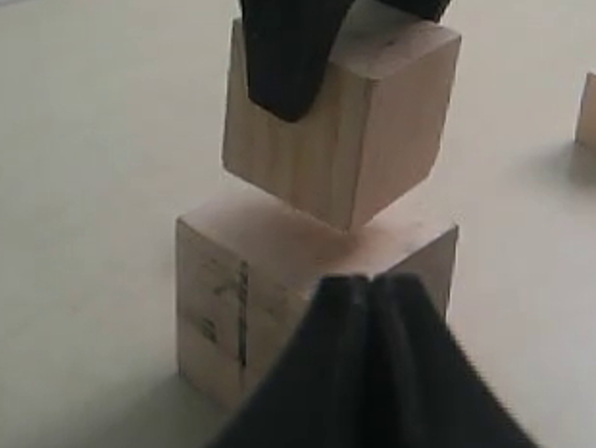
Of the two, the point at 414,320 and the point at 529,289, the farther is the point at 529,289.
In camera coordinates, the point at 56,150 has a depth of 568 millimetres.
Of the point at 18,79 and the point at 60,443, the one with the larger depth is the point at 18,79.
